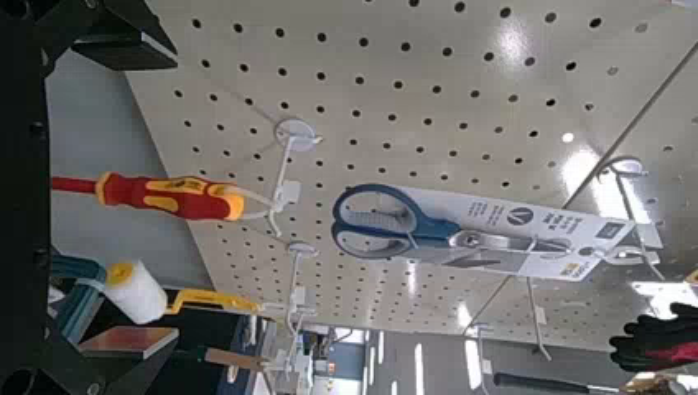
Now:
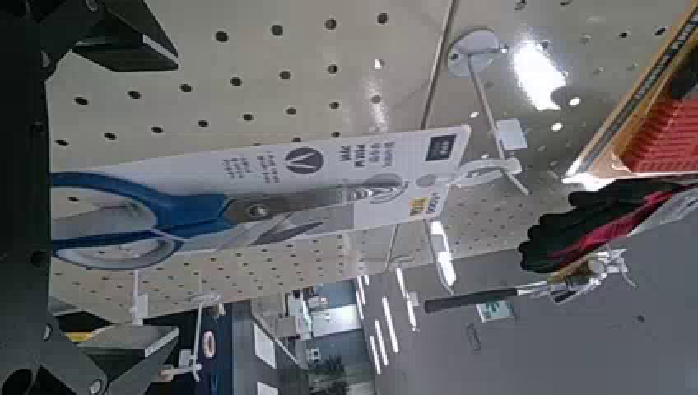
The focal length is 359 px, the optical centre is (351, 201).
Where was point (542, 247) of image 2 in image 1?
[641, 343]
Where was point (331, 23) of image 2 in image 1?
[534, 133]
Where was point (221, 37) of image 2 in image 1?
[463, 126]
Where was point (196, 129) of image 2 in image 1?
[406, 176]
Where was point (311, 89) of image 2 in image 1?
[497, 170]
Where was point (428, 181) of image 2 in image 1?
[588, 252]
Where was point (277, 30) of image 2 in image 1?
[498, 129]
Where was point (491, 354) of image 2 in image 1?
out of view
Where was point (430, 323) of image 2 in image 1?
out of view
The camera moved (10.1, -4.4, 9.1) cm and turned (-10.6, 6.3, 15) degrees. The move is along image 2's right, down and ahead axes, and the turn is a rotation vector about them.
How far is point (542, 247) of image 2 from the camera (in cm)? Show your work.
In image 1: (641, 343)
Lens distortion: small
Without the rotation = (641, 343) rotated by (10.6, -6.3, -15) degrees = (588, 199)
Parallax in y = 199 - 247 = -48 px
Pixels from centre = 199 - 201 = -2 px
Depth = (focal length * move down - pixels from centre * move ahead) / parallax = (359 * (-4.4) - (-2) * 9.1) / (-48) = (-1579.6 - (-18.2)) / (-48) = -1561.4 / (-48) = 32.5 cm
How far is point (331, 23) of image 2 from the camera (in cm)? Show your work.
In image 1: (534, 133)
Lens distortion: small
Without the rotation = (534, 133) rotated by (10.6, -6.3, -15) degrees = (465, 25)
Parallax in x = 465 - 331 = 134 px
Pixels from centre = 465 - 351 = 114 px
Depth = (focal length * move right - pixels from centre * move ahead) / parallax = (359 * 10.1 - 114 * 9.1) / 134 = (3625.9 - 1037.4) / 134 = 2588.5 / 134 = 19.3 cm
